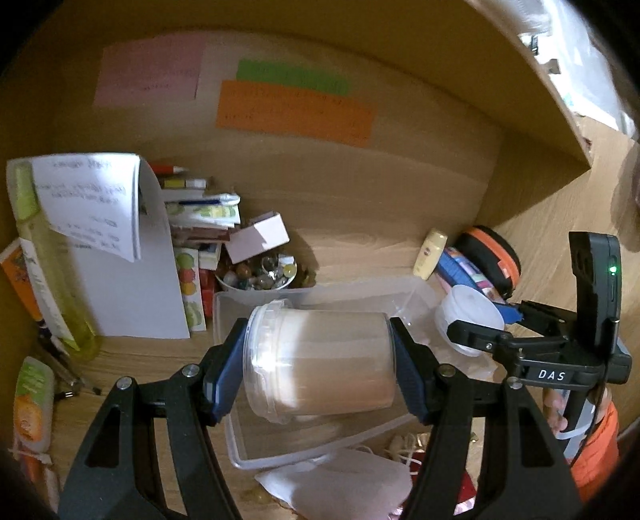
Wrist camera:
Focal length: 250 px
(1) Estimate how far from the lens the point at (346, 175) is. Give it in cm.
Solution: Approximately 33.2 cm
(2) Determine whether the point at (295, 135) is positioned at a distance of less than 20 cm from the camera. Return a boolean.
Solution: False
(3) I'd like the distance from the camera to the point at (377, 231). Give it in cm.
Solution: Approximately 40.5 cm
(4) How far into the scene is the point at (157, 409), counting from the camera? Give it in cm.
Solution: Approximately 6.1 cm
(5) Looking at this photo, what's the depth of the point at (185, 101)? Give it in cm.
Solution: Approximately 21.0 cm
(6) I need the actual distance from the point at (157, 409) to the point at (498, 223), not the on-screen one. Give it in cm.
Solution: Approximately 57.7 cm
